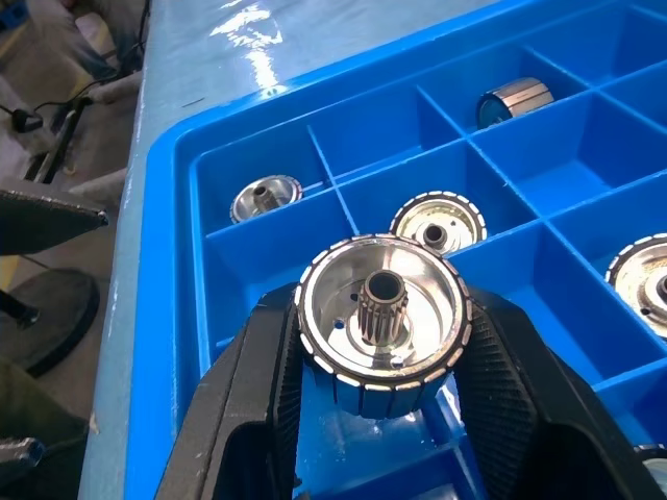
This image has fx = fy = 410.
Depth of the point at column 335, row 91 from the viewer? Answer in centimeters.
18.3
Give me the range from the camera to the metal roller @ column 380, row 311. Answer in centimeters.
7.9
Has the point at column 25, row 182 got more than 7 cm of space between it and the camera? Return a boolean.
True
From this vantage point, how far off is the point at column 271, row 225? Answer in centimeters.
16.0
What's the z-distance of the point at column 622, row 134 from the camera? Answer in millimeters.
156
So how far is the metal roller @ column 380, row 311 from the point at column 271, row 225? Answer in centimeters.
9.0
